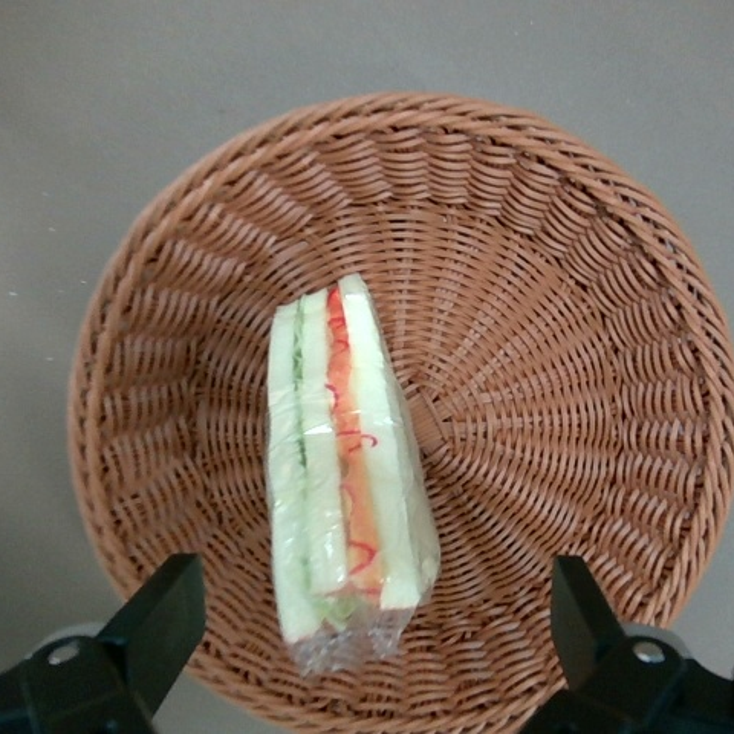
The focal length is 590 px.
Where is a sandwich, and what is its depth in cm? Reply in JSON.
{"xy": [338, 459], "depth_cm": 21.5}
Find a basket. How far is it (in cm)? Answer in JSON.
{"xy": [575, 383], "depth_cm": 29.5}
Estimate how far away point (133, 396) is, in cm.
26.8
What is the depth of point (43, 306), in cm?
29.9
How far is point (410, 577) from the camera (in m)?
0.196
